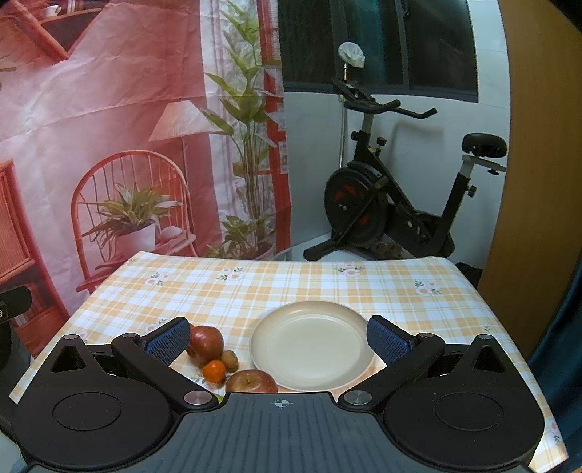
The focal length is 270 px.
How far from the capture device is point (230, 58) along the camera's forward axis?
0.780 metres

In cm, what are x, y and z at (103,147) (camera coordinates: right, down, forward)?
(-49.1, -30.1, 60.4)

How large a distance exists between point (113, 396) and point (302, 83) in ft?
6.067

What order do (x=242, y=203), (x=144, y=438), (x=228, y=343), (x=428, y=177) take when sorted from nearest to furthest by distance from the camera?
(x=144, y=438) → (x=228, y=343) → (x=242, y=203) → (x=428, y=177)

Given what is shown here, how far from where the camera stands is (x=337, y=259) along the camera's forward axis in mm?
1591

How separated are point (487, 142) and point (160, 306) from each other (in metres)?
1.140

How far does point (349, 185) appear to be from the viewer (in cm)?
145.1

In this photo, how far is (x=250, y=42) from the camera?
802 millimetres

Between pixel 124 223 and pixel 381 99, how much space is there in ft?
4.896

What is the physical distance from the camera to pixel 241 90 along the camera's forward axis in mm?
867

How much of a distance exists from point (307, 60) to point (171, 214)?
144.6 cm

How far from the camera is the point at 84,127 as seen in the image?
1.772 feet

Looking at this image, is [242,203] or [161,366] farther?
[242,203]

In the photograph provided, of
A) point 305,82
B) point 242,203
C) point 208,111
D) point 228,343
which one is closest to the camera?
point 228,343

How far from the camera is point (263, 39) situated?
2.734 feet

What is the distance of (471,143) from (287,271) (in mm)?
842

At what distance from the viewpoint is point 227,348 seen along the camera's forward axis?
16.77 inches

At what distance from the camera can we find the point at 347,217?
1.551 m

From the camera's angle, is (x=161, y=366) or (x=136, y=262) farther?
(x=136, y=262)

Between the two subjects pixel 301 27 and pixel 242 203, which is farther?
pixel 301 27

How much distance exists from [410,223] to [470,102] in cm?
73.2

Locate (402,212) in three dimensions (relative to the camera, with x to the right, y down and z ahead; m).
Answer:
(0.530, -0.183, 1.076)

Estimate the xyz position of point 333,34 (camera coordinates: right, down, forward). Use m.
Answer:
(0.386, -1.561, 1.422)
